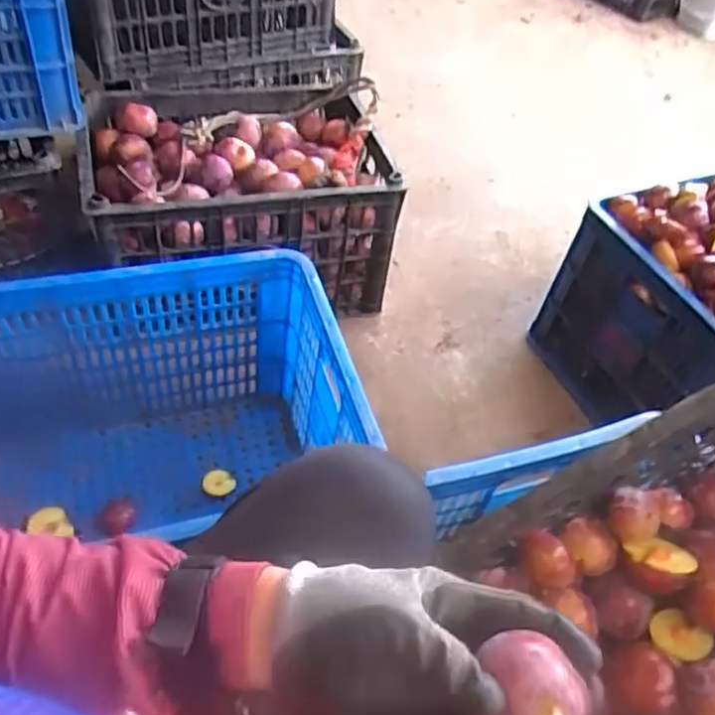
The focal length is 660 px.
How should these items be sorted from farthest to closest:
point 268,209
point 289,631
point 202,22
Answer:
point 202,22 > point 268,209 > point 289,631

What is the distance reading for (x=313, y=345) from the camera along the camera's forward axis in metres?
0.867

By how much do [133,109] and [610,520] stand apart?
96.7 cm

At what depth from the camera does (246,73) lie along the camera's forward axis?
4.072 feet

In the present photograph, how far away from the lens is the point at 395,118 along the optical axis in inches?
80.62

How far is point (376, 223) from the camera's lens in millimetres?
1083

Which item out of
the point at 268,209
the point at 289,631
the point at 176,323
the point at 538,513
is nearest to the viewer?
the point at 289,631

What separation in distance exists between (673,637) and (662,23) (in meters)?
2.071

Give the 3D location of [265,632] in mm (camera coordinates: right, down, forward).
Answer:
(-47, 139, 335)

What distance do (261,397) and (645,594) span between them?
0.657m

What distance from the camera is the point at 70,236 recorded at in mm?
1167

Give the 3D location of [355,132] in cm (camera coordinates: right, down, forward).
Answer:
(-0.4, -37.9, 111.9)

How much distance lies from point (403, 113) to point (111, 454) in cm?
145.6

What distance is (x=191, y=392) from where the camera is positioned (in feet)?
3.271

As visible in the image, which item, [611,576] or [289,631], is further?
[611,576]

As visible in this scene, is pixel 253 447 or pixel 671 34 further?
pixel 671 34

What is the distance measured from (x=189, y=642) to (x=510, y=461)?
0.451m

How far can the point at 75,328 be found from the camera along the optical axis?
2.735ft

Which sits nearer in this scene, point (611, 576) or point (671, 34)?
point (611, 576)

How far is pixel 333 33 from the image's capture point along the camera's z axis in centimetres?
132.2

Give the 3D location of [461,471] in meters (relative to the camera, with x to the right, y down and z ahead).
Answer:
(0.107, 0.118, 0.688)

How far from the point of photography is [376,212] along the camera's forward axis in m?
1.060

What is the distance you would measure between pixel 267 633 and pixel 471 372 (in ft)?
3.182
